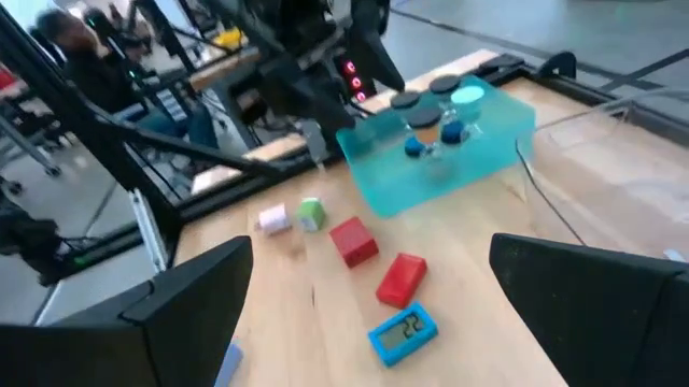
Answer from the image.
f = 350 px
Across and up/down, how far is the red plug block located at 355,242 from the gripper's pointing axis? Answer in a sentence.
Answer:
The gripper should go 0.5 cm to the right and 16.2 cm down.
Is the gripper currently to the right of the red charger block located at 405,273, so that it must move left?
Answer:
No
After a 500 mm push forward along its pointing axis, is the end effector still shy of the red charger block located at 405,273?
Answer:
No
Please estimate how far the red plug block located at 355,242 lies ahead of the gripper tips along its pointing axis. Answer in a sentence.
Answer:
The remaining forward travel before the fingers are even with the red plug block located at 355,242 is 29.8 cm.
